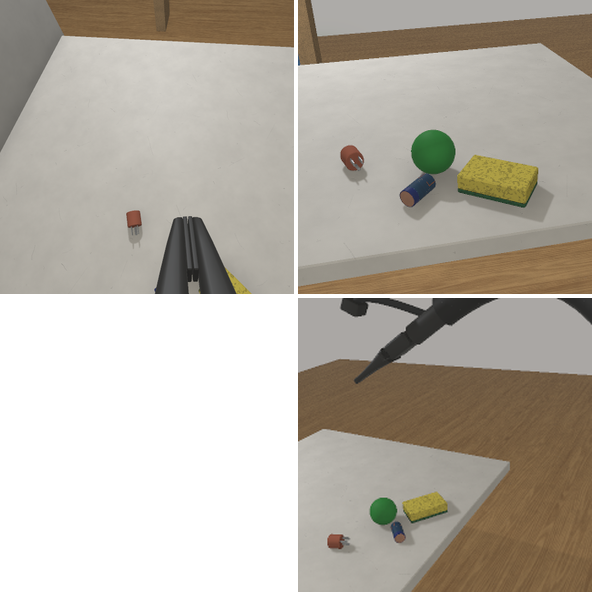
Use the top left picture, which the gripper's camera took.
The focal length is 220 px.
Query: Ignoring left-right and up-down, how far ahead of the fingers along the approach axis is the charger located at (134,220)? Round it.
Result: ~23 cm.
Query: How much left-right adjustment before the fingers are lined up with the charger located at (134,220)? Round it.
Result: 8 cm left.
